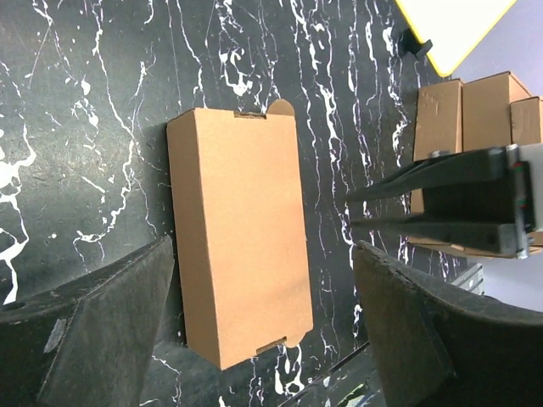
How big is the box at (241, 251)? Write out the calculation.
Actual span ~ 17.9 cm
Edges: (229, 111), (251, 356)
Span in pixels = sqrt((251 - 229)**2 + (356 - 111)**2) = 246 px
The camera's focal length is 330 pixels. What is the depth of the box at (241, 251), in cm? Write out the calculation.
Distance from the camera = focal length * actual span / span in pixels = 330 * 17.9 / 246 = 24.0 cm
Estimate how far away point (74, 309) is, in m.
0.07
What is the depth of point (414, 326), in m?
0.09
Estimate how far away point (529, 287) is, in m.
0.65
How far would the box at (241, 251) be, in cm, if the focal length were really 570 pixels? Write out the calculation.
Distance from the camera = focal length * actual span / span in pixels = 570 * 17.9 / 246 = 41.5 cm
